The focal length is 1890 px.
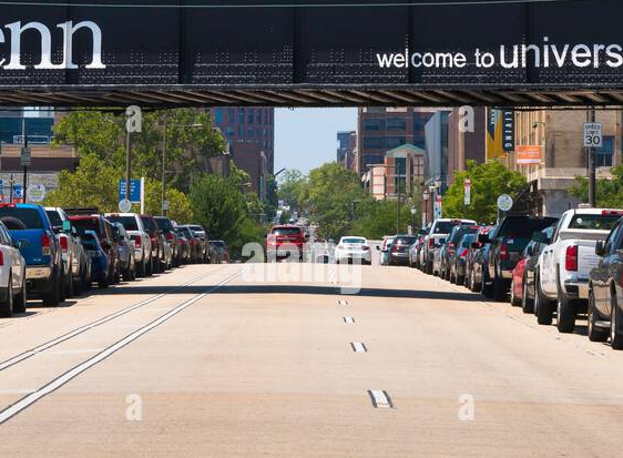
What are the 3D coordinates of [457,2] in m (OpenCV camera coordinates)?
(3.53, -5.48, 46.22)

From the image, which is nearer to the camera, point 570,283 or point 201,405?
point 201,405

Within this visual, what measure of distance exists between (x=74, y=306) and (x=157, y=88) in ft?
24.6

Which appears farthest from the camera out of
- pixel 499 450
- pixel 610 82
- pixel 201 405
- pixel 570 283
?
pixel 610 82

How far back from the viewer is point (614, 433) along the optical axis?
54.8 ft

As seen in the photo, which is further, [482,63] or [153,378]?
[482,63]

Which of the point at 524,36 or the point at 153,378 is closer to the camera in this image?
the point at 153,378

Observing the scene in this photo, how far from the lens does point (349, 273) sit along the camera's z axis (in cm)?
6826

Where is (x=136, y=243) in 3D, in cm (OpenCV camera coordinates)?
(-569, 47, 6173)

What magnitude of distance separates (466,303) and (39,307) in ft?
33.5

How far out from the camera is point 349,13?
46418 millimetres

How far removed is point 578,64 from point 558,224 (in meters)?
10.4

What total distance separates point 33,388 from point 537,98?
31.1m

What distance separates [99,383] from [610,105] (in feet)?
110

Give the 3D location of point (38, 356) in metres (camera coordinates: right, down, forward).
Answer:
(-3.63, 1.69, 25.10)

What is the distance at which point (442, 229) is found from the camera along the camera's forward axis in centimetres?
7235

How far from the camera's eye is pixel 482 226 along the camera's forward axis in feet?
197

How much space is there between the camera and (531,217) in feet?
151

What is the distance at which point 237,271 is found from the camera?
229 feet

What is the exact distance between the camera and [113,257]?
177 feet

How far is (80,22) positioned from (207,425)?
104 feet

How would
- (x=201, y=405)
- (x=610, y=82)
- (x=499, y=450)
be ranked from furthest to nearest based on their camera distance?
1. (x=610, y=82)
2. (x=201, y=405)
3. (x=499, y=450)

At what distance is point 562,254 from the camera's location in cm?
3382
